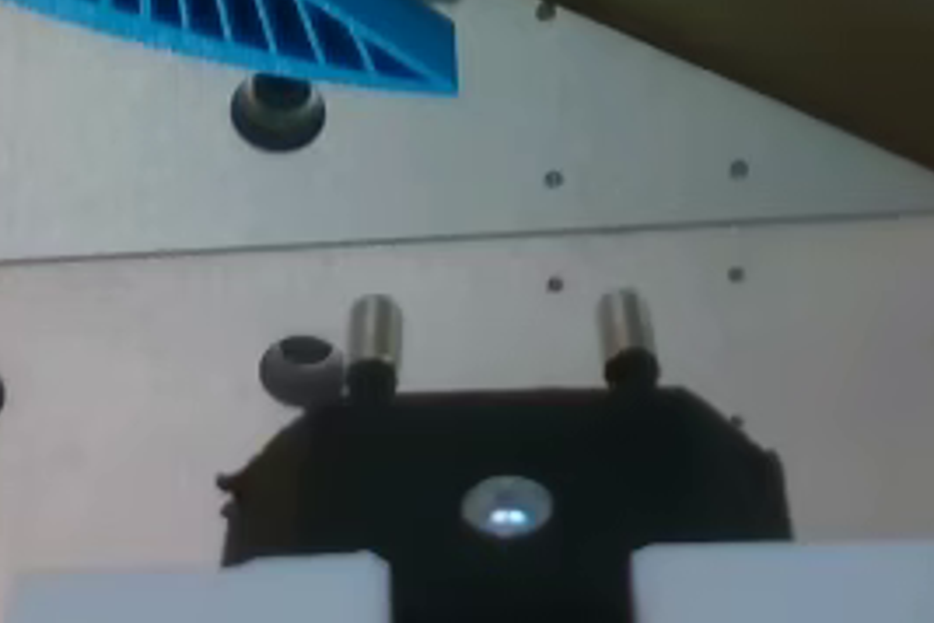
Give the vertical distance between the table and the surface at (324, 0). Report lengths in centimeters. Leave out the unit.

3.3

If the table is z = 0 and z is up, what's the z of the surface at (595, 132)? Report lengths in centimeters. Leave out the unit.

0.0

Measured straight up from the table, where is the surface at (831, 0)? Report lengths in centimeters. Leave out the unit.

1.5

